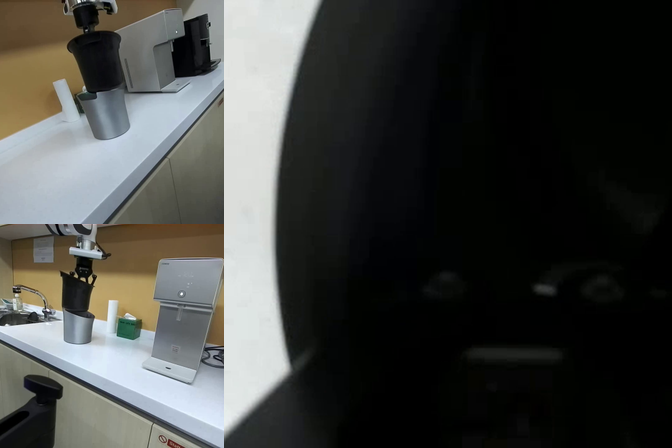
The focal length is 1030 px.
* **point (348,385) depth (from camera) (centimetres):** 11.1
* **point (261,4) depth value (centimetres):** 40.8
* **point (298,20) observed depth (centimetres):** 41.1
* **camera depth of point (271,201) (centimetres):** 44.8
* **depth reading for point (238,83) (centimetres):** 42.4
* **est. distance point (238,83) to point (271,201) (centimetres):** 5.3
